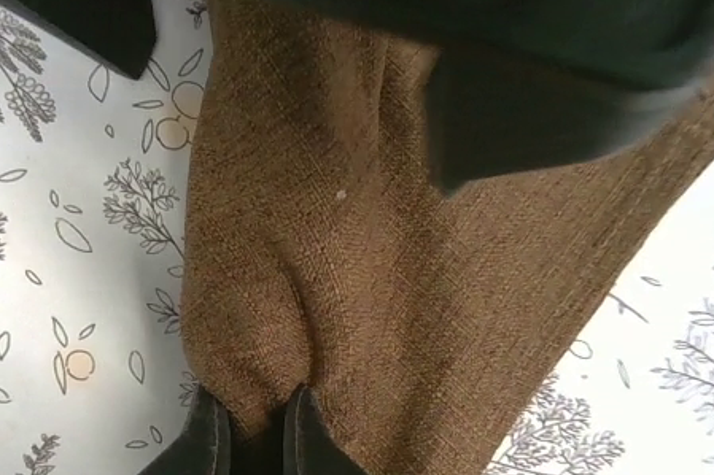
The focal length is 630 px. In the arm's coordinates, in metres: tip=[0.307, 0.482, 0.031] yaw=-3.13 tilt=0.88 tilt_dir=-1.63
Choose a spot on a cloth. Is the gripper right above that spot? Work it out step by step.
Cloth: at (423, 308)
Going straight down, the gripper lands at: (258, 397)
Gap right in the picture ~ 0.042 m
Gap up in the picture ~ 0.024 m
Picture right, in the arm's axes = (cos(yaw), sin(yaw)) = (cos(-3.13), sin(-3.13)) = (-1.000, -0.012)
Picture up, in the arm's axes = (-sin(yaw), cos(yaw)) = (0.012, -1.000)
Move = gap right * picture right + gap up * picture up = 0.042 * (-1.000, -0.012) + 0.024 * (0.012, -1.000) = (-0.042, -0.025) m
Target = tip + move = (0.307, 0.482) + (-0.042, -0.025) = (0.265, 0.457) m
Length of the move = sqrt((-0.042)**2 + (-0.025)**2) = 0.049 m
Lined up (within 0.02 m)? 0.049 >= 0.02, so no
